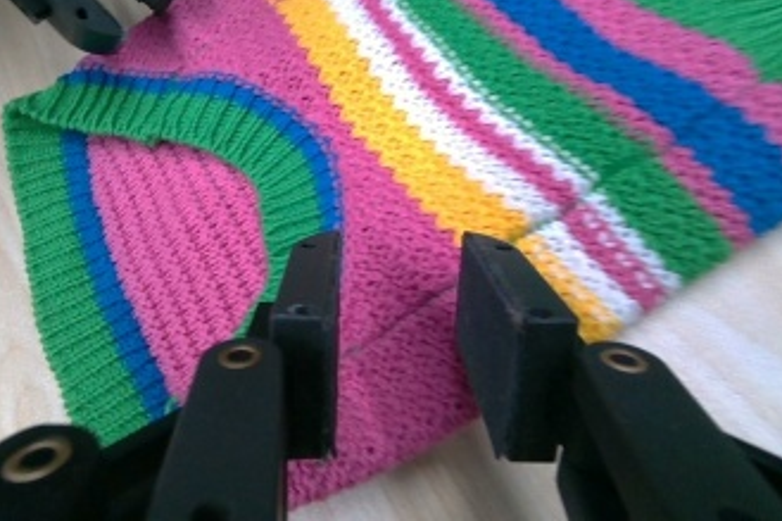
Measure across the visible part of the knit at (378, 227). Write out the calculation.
Real size ≈ 19.7 cm
Opposite edges: (22, 227), (773, 227)
Apparent size = 773 - 22 = 751 px
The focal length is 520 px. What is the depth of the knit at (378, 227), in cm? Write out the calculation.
Distance from the camera = focal length × real size / apparent size = 520 × 19.7 / 751 = 13.6 cm
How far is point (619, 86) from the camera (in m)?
0.13
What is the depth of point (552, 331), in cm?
6.8
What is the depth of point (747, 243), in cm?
11.5
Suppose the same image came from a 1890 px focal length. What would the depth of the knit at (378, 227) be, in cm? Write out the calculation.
Distance from the camera = focal length × real size / apparent size = 1890 × 19.7 / 751 = 49.6 cm
